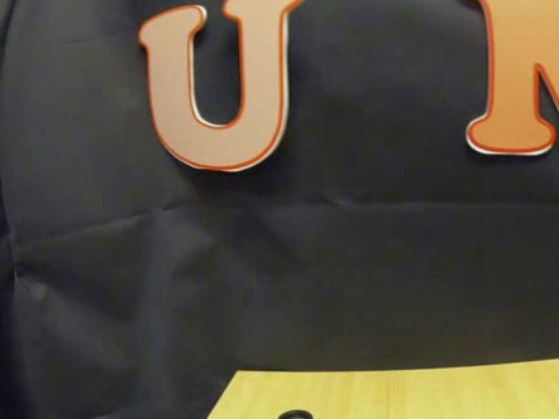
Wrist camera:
Pixel (x=199, y=166) has a depth from the camera of 589 mm.
The depth of pixel (x=113, y=417) is 632 mm.
Measured from the camera, pixel (x=251, y=161) is 560 mm away.
Along the camera's viewing axis, pixel (x=214, y=225) is 615 mm out.
Depth comparison of pixel (x=222, y=10) and pixel (x=91, y=292): the farther is pixel (x=91, y=292).
Pixel (x=414, y=43) is at a depth of 458 mm.
Between pixel (x=222, y=10) and pixel (x=214, y=225), the distance is 369 mm.
